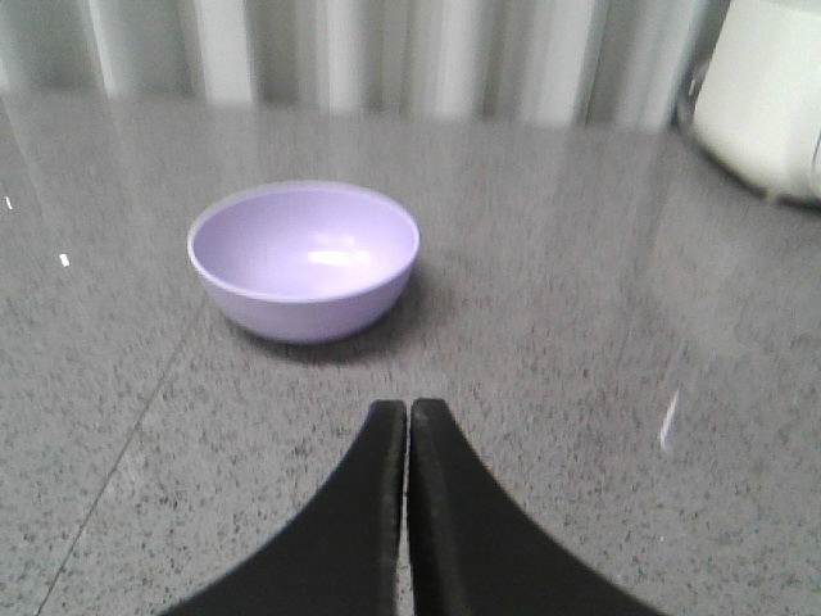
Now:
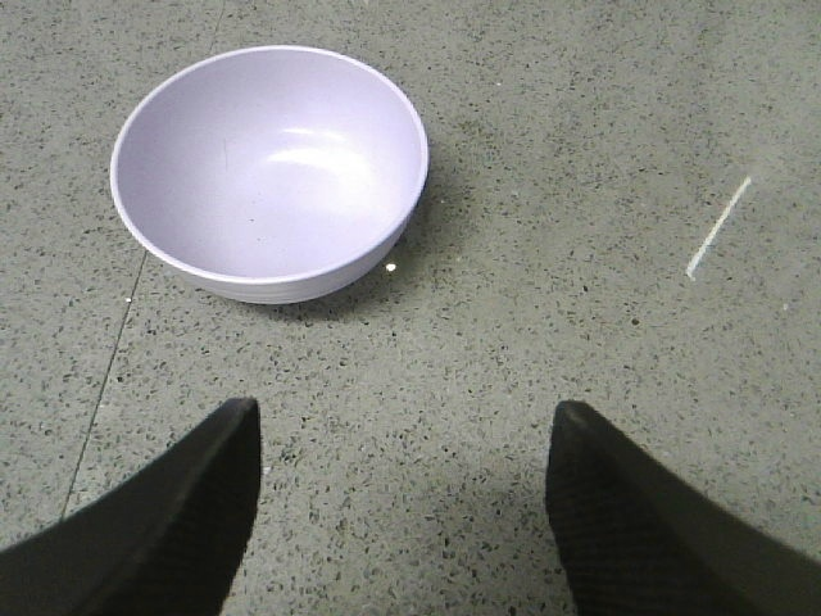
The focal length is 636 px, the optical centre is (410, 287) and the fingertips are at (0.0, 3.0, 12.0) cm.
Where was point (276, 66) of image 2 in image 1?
[312, 197]
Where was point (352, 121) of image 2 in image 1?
[363, 230]
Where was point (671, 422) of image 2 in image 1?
[619, 438]
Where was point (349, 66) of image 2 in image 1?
[365, 199]
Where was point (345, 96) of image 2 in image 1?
[360, 217]
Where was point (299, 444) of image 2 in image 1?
[309, 443]
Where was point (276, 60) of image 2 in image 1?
[313, 194]
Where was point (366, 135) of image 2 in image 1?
[373, 238]
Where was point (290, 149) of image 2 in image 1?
[316, 249]
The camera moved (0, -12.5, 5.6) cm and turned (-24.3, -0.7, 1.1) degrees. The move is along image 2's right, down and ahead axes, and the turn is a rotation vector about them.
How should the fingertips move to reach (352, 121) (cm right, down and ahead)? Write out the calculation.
Match in image 1: (363, 230)
Lens distortion: small
With the camera's turn undone = (363, 230) rotated by (24.3, 0.7, -1.1) degrees = (361, -70)
Shift in y = -70 - 121 = -191 px
Pixels from centre = -70 - 287 = -357 px
Depth = (focal length × move down - pixels from centre × move ahead) / shift = (636 × (-12.5) - (-357) × 5.6) / (-191) = (-7950 - (-1999.2)) / (-191) = -5950.8 / (-191) = 31.2 cm
Right of the camera = (x - centre x) × depth / focal length = (352 - 410) × 31.2 / 636 = -2.8 cm
Down from the camera = (y - centre y) × depth / focal length = (121 - 287) × 31.2 / 636 = -8.1 cm
Offset = (right, down, depth) - fingertips = (-2.8, -8.1, 31.2) - (0.0, 3.0, 12.0) = (-2.8, -11.1, 19.2) cm
Between the fingers? no
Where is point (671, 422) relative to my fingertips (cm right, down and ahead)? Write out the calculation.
Match in image 1: (619, 438)
Lens distortion: small
With the camera's turn undone = (619, 438) rotated by (24.3, 0.7, -1.1) degrees = (626, 160)
Shift in y = 160 - 422 = -262 px
Pixels from centre = 160 - 287 = -127 px
Depth = (focal length × move down - pixels from centre × move ahead) / shift = (636 × (-12.5) - (-127) × 5.6) / (-262) = (-7950 - (-711.2)) / (-262) = -7238.8 / (-262) = 27.6 cm
Right of the camera = (x - centre x) × depth / focal length = (671 - 410) × 27.6 / 636 = 11.3 cm
Down from the camera = (y - centre y) × depth / focal length = (422 - 287) × 27.6 / 636 = 5.9 cm
Offset = (right, down, depth) - fingertips = (11.3, 5.9, 27.6) - (0.0, 3.0, 12.0) = (11.3, 2.9, 15.6) cm
Between the fingers? no
